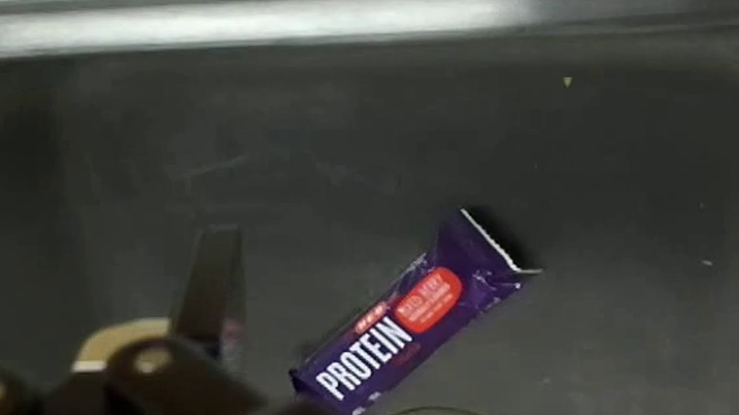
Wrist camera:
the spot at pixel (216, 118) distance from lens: 461 millimeters
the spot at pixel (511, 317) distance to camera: 475 millimeters
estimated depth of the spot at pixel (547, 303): 467 millimeters
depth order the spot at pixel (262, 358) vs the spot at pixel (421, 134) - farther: The spot at pixel (262, 358)
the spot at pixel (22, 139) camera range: 425 millimeters
